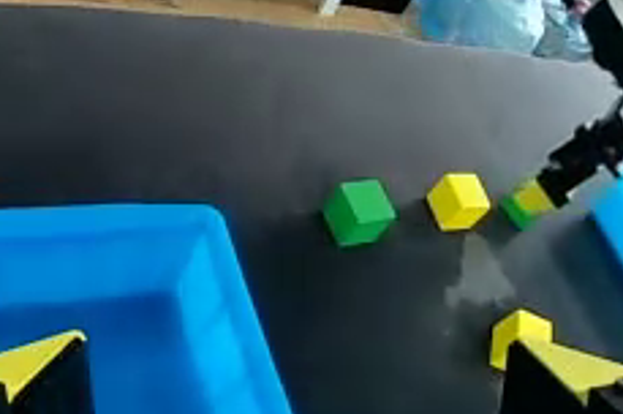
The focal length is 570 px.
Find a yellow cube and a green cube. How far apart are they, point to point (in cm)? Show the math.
Yellow cube: pixel (461, 202), depth: about 39.0 cm
Green cube: pixel (357, 216), depth: about 34.4 cm
Gap across the image: about 7.9 cm
Depth gap = 39.0 - 34.4 = 4.6 cm
Distance = sqrt(gap across the image^2 + depth gap^2) = sqrt(7.9^2 + 4.6^2) = 9.1 cm
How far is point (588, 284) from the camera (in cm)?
43.2
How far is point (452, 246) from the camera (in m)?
0.40
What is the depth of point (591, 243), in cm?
46.8
